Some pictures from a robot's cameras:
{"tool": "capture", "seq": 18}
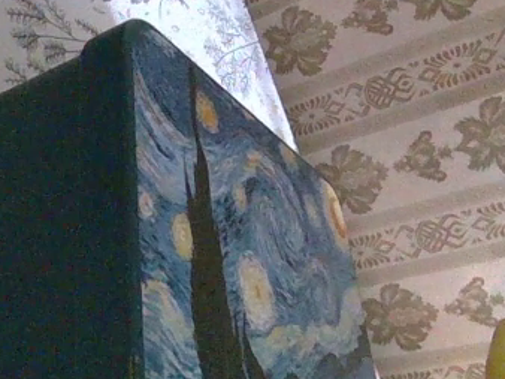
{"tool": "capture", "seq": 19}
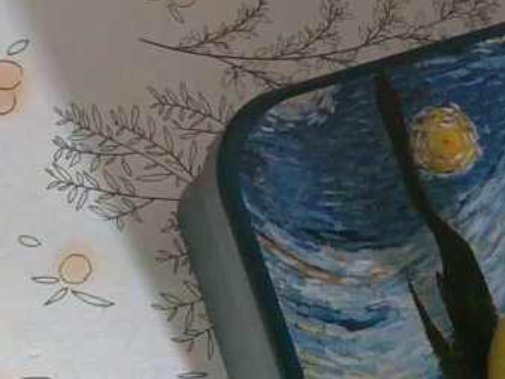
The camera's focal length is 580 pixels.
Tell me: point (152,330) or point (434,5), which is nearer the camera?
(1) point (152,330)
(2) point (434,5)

1

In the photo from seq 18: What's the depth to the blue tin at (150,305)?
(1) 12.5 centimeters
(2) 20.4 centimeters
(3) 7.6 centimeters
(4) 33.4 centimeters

1

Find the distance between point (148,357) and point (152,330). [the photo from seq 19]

0.7 centimeters.

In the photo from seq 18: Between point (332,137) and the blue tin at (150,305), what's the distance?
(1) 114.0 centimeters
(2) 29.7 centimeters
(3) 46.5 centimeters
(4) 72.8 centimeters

3

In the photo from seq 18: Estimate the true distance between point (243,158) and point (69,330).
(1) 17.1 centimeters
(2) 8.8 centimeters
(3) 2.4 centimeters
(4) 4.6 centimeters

2

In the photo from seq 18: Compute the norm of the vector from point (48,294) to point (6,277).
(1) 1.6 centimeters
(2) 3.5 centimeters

1

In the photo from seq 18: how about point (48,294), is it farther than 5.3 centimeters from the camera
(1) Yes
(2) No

1

